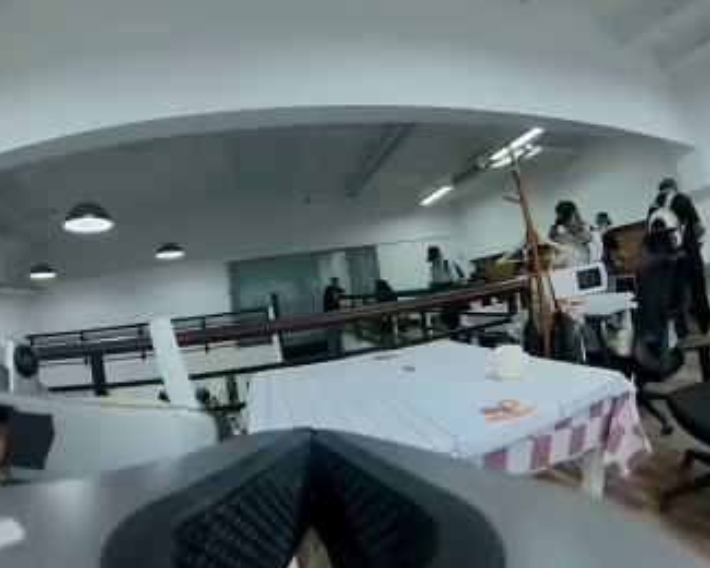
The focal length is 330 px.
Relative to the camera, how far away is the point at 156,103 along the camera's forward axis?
1457 millimetres

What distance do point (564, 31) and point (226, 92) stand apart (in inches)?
120.32

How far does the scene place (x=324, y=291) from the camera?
236.35 inches

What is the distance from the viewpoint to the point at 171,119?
1482mm

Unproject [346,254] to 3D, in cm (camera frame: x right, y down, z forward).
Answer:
(-15.6, -54.5, 609.1)

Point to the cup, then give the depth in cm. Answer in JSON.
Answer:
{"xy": [505, 361], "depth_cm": 95.4}

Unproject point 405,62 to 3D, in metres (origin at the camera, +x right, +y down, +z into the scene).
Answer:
(0.349, -1.403, 1.867)

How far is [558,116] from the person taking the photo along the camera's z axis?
2197mm

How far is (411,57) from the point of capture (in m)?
1.883

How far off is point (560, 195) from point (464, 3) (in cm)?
411.4

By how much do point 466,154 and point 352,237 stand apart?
2666mm

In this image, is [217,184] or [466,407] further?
[217,184]

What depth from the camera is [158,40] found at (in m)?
1.457

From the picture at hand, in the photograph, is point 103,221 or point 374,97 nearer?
point 374,97

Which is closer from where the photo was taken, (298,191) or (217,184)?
(217,184)

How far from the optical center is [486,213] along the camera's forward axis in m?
6.638

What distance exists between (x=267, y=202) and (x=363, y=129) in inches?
84.31

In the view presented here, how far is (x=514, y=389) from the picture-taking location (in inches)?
34.26
